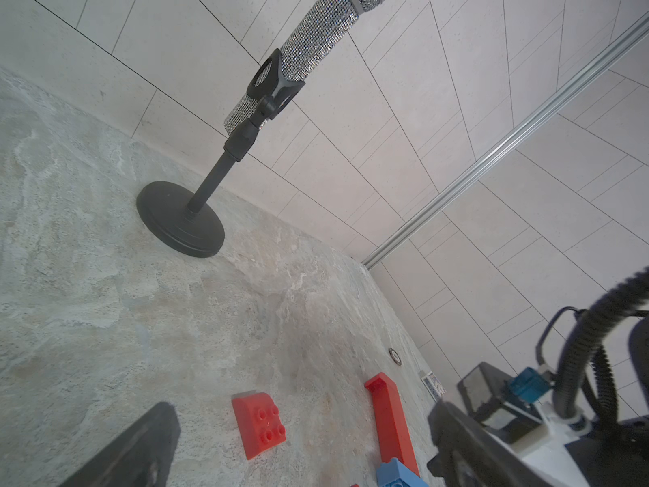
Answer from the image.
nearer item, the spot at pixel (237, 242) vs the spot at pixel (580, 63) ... spot at pixel (237, 242)
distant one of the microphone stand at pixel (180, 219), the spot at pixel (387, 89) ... spot at pixel (387, 89)
